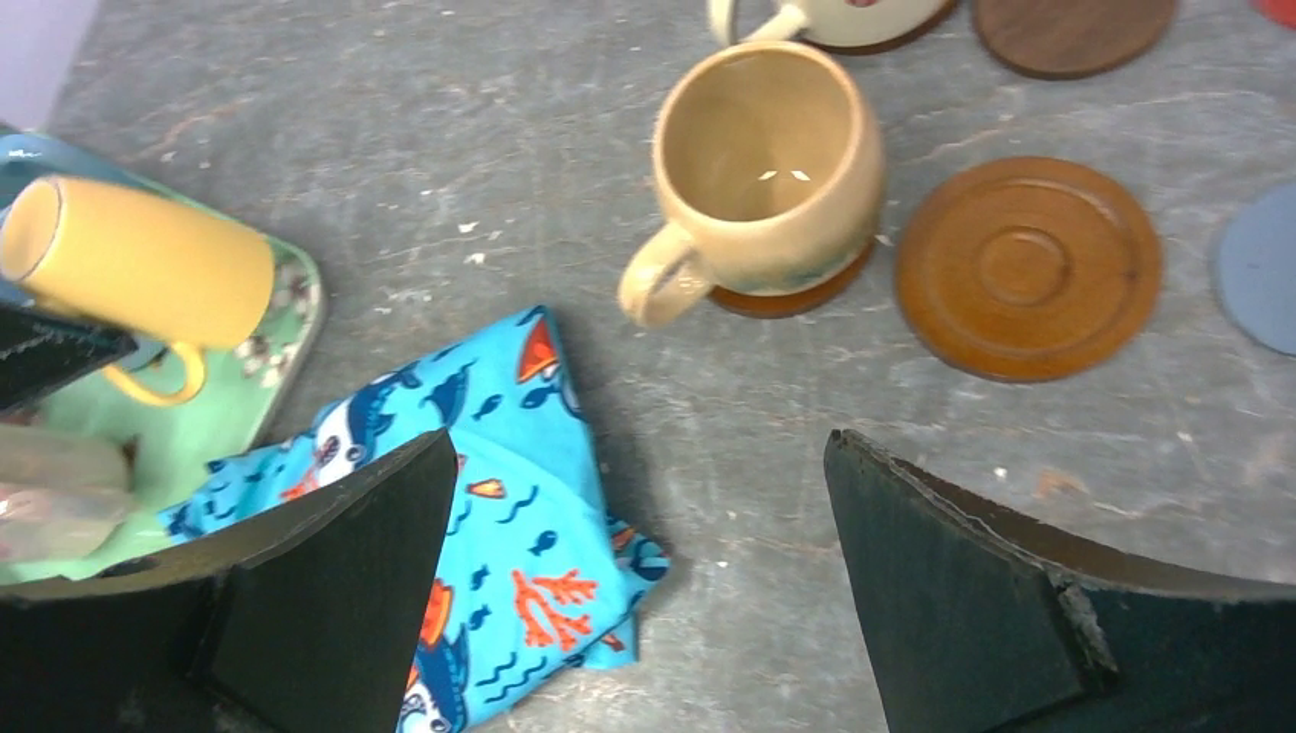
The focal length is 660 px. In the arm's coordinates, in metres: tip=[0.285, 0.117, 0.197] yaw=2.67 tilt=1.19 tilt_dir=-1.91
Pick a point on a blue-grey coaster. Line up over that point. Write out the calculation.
Blue-grey coaster: at (1261, 268)
Where the gripper would land: (761, 504)
Gap right in the image ≈ 0.218 m
Gap up in the image ≈ 0.093 m
Image right, in the arm's axes = (cos(yaw), sin(yaw)) = (cos(2.67), sin(2.67)) = (-0.891, 0.454)
Image up, in the arm's axes = (-sin(yaw), cos(yaw)) = (-0.454, -0.891)
Move = gap right × image right + gap up × image up = 0.218 × (-0.891, 0.454) + 0.093 × (-0.454, -0.891) = (-0.236, 0.016) m
New position = tip + move = (0.285, 0.117) + (-0.236, 0.016) = (0.049, 0.133) m
Length of the move = √((-0.236)² + 0.016²) = 0.237 m
Already lined up (within 0.02 m)? 0.237 ≥ 0.02, so no
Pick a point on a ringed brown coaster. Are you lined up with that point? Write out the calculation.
Ringed brown coaster: at (1029, 268)
Where the gripper would land: (761, 504)
Gap right in the image ≈ 0.130 m
Gap up in the image ≈ 0.103 m
Image right, in the arm's axes = (cos(yaw), sin(yaw)) = (cos(2.67), sin(2.67)) = (-0.891, 0.454)
Image up, in the arm's axes = (-sin(yaw), cos(yaw)) = (-0.454, -0.891)
Move = gap right × image right + gap up × image up = 0.130 × (-0.891, 0.454) + 0.103 × (-0.454, -0.891) = (-0.163, -0.033) m
New position = tip + move = (0.285, 0.117) + (-0.163, -0.033) = (0.122, 0.084) m
Length of the move = √((-0.163)² + (-0.033)²) = 0.166 m
Lined up (within 0.02 m)? 0.166 ≥ 0.02, so no
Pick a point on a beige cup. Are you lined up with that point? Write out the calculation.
Beige cup: at (769, 170)
Where the gripper would land: (761, 504)
Gap right in the image ≈ 0.017 m
Gap up in the image ≈ 0.160 m
Image right, in the arm's axes = (cos(yaw), sin(yaw)) = (cos(2.67), sin(2.67)) = (-0.891, 0.454)
Image up, in the arm's axes = (-sin(yaw), cos(yaw)) = (-0.454, -0.891)
Move = gap right × image right + gap up × image up = 0.017 × (-0.891, 0.454) + 0.160 × (-0.454, -0.891) = (-0.088, -0.135) m
New position = tip + move = (0.285, 0.117) + (-0.088, -0.135) = (0.197, -0.018) m
Length of the move = √((-0.088)² + (-0.135)²) = 0.161 m
Lined up (within 0.02 m)? 0.161 ≥ 0.02, so no
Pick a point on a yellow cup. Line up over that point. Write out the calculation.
Yellow cup: at (139, 260)
Where the gripper would land: (761, 504)
Gap right in the image ≈ -0.293 m
Gap up in the image ≈ 0.120 m
Image right, in the arm's axes = (cos(yaw), sin(yaw)) = (cos(2.67), sin(2.67)) = (-0.891, 0.454)
Image up, in the arm's axes = (-sin(yaw), cos(yaw)) = (-0.454, -0.891)
Move = gap right × image right + gap up × image up = -0.293 × (-0.891, 0.454) + 0.120 × (-0.454, -0.891) = (0.207, -0.240) m
New position = tip + move = (0.285, 0.117) + (0.207, -0.240) = (0.492, -0.123) m
Length of the move = √(0.207² + (-0.240)²) = 0.317 m
Already lined up (within 0.02 m)? 0.317 ≥ 0.02, so no
